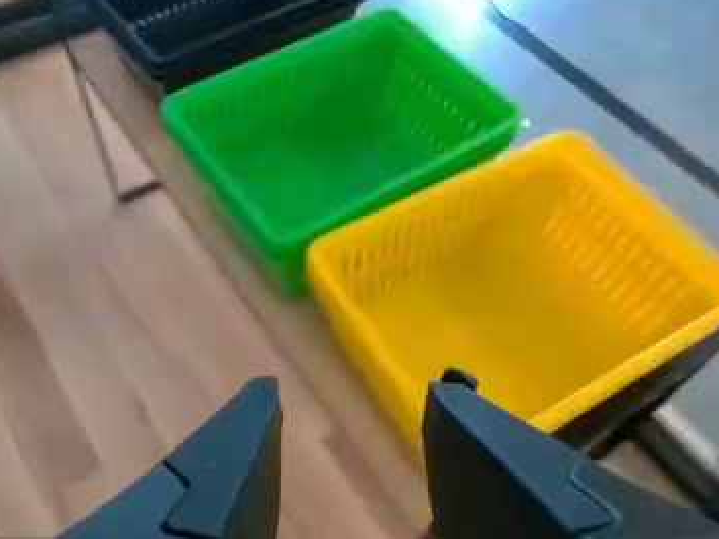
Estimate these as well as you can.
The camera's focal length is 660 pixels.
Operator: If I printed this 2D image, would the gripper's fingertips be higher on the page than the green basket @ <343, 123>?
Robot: no
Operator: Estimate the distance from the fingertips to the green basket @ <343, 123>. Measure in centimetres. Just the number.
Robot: 32.8
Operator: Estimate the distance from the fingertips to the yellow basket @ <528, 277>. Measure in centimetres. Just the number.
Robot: 27.3
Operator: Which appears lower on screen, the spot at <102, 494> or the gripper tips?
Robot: the spot at <102, 494>
